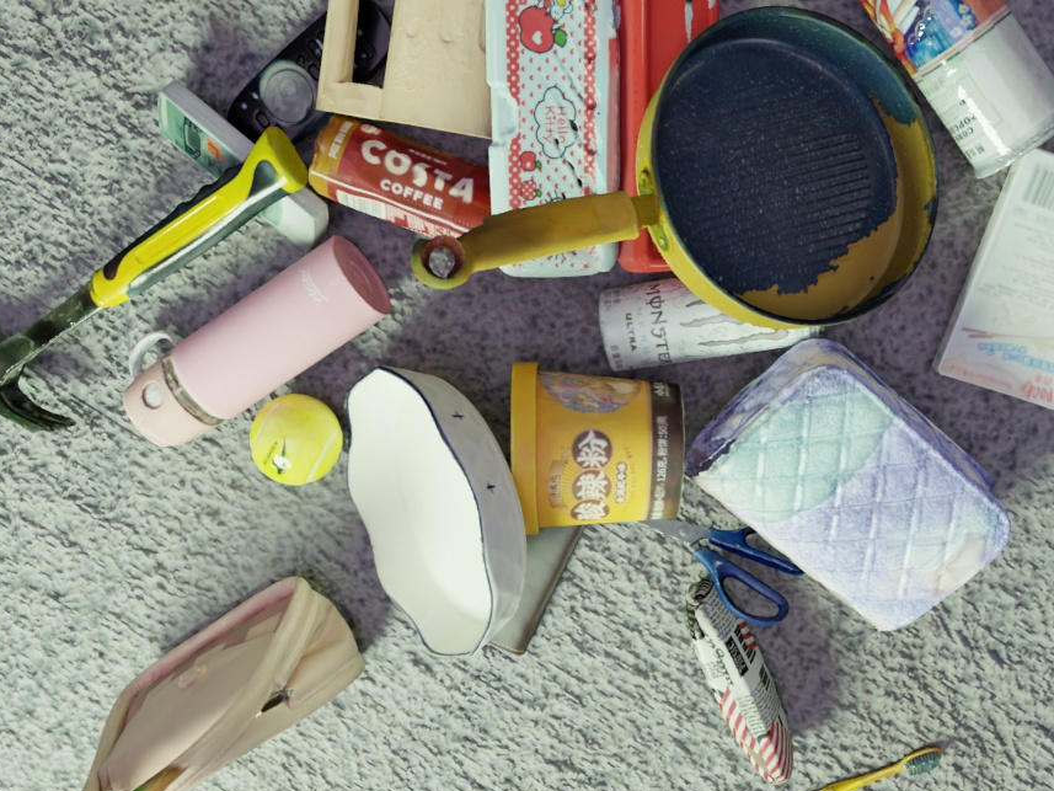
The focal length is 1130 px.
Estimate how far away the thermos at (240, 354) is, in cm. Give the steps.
Edges: (126, 413), (380, 276)
Actual size across the view ~ 20.6 cm
Size in pixels = sqrt((380 - 126)**2 + (413 - 276)**2) = 289 px
Distance from the camera = focal length * actual size / size in pixels = 1130 * 20.6 / 289 = 80.5 cm
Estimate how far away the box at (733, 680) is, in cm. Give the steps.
Edges: (695, 581), (785, 782)
Actual size across the view ~ 16.1 cm
Size in pixels = sqrt((785 - 695)**2 + (782 - 581)**2) = 220 px
Distance from the camera = focal length * actual size / size in pixels = 1130 * 16.1 / 220 = 82.7 cm
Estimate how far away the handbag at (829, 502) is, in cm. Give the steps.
Edges: (742, 389), (967, 582)
Actual size across the view ~ 20.1 cm
Size in pixels = sqrt((967 - 742)**2 + (582 - 389)**2) = 296 px
Distance from the camera = focal length * actual size / size in pixels = 1130 * 20.1 / 296 = 76.7 cm
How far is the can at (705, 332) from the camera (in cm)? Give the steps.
Edges: (607, 359), (819, 329)
Actual size across the view ~ 14.5 cm
Size in pixels = sqrt((819 - 607)**2 + (359 - 329)**2) = 214 px
Distance from the camera = focal length * actual size / size in pixels = 1130 * 14.5 / 214 = 76.6 cm
